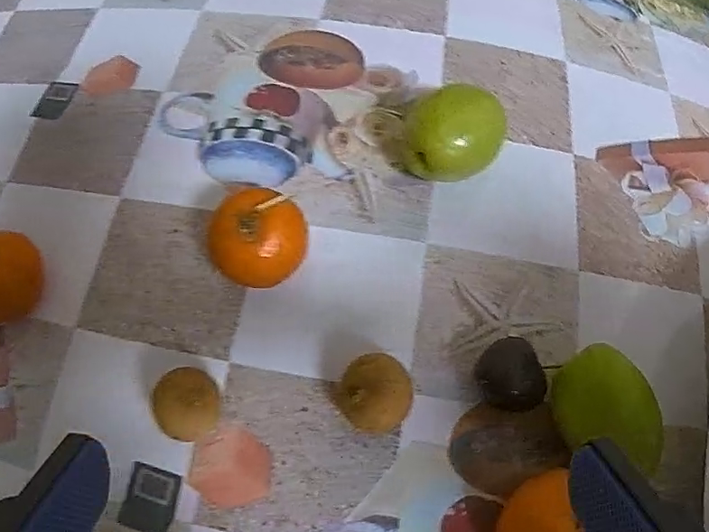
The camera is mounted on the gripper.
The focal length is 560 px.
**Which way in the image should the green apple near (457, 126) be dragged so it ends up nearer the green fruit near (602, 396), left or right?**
right

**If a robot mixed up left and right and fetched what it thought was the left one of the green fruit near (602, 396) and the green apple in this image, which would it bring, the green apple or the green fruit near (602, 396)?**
the green fruit

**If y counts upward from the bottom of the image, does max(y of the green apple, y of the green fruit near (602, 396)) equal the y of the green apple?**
yes

